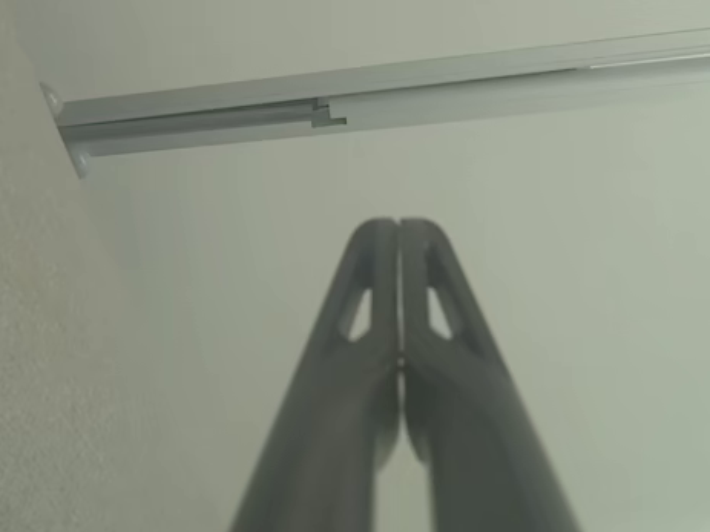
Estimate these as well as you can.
From where the picture was taken, the spot at pixel <85, 488> is about thirty-nine centimetres away.
From where the picture was taken, the spot at pixel <23, 413> is about thirty-three centimetres away.
From where the picture was taken, the spot at pixel <138, 397> is about forty-nine centimetres away.
From where the picture was taken, the spot at pixel <72, 426> is about thirty-eight centimetres away.
From where the picture was taken, the spot at pixel <114, 528> is about forty-three centimetres away.
From where the picture was taken, the spot at pixel <105, 523> is about forty-one centimetres away.
Along the camera's viewing axis, the spot at pixel <43, 204> is thirty-seven centimetres out.
